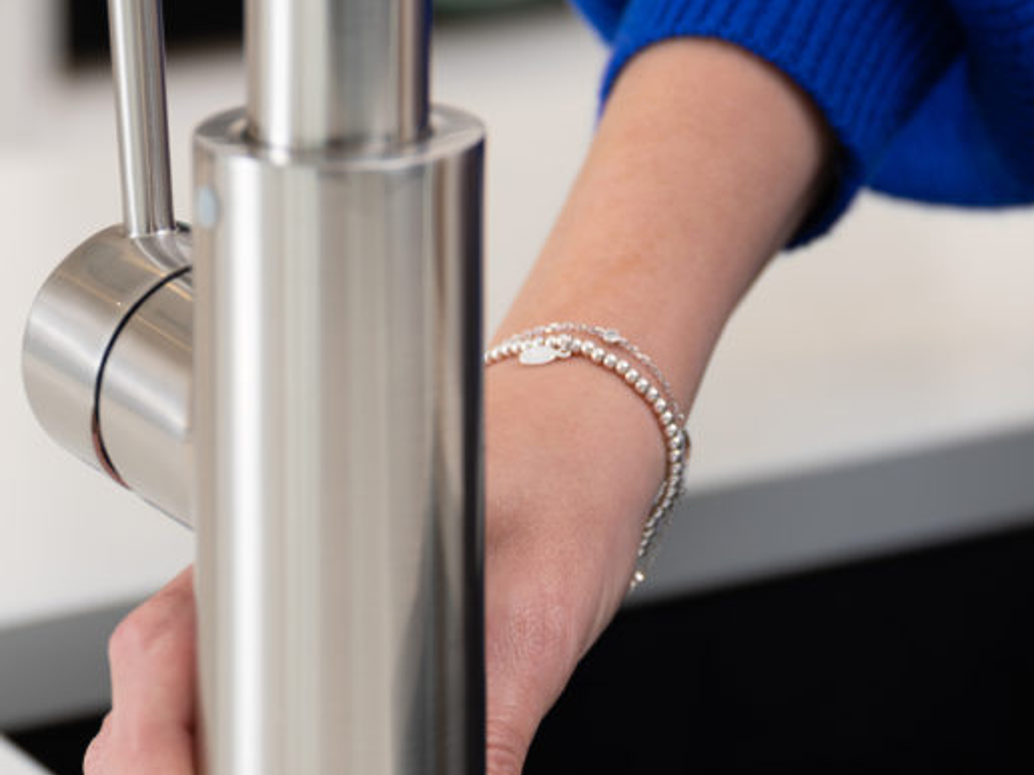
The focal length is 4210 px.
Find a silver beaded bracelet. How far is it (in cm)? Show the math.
Pixel: (638, 381)
Edge pixels: (562, 325), (678, 497)
Size in pixels = √((678 - 562)² + (497 - 325)²) = 207 px
Actual size ≈ 4.6 cm
Depth = focal length × actual size / size in pixels = 4210 × 4.6 / 207 = 93.6 cm
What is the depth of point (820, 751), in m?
1.058
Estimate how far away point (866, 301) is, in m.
1.194
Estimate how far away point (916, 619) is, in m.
1.076
